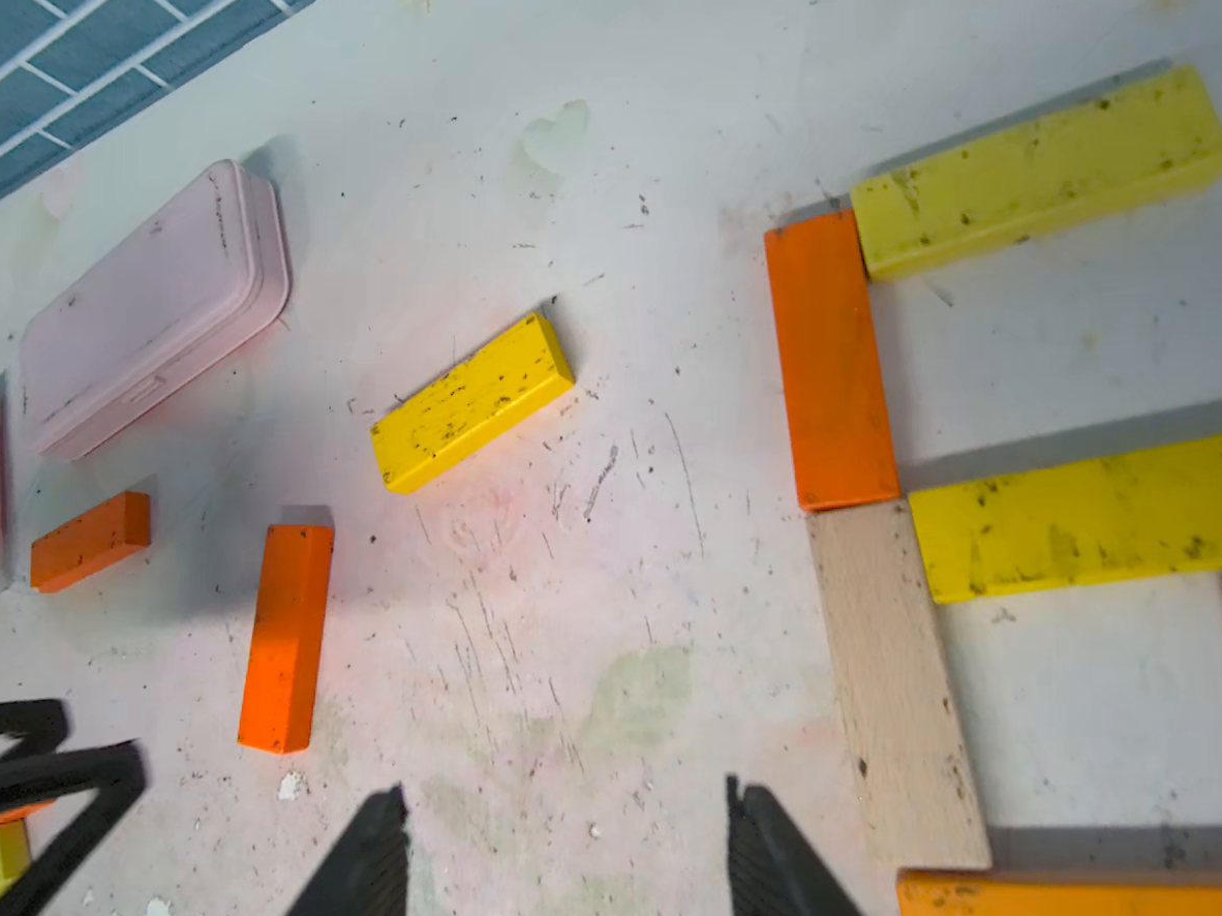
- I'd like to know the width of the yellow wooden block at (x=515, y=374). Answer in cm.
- Around 3.3 cm across.
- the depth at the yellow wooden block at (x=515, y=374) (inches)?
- It's roughly 10.9 in from the lens.
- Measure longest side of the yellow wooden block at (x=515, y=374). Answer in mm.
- It's about 93 mm long.
